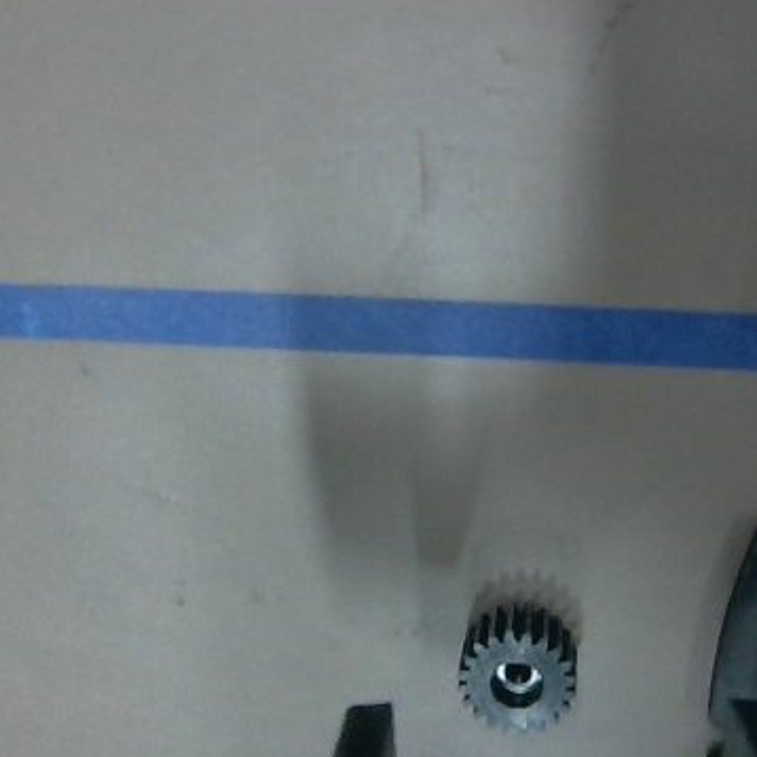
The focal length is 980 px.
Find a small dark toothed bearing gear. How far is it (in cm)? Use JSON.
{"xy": [514, 673], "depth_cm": 18.2}
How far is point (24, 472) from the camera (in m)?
0.183
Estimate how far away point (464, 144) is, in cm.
15.9
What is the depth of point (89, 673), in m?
0.195
